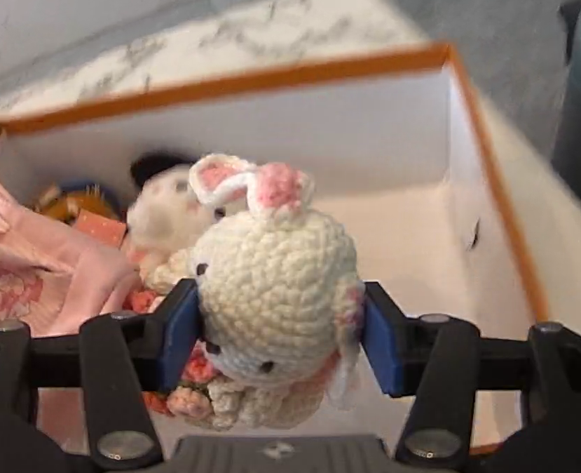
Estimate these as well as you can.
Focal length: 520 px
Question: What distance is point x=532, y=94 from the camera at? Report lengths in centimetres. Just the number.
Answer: 99.0

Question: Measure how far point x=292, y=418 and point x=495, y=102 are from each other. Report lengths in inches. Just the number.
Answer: 39.1

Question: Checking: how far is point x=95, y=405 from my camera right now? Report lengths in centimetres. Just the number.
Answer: 6.8

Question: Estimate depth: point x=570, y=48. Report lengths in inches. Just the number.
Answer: 21.2

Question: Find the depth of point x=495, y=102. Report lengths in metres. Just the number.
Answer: 0.995

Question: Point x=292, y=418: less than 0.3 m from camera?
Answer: yes

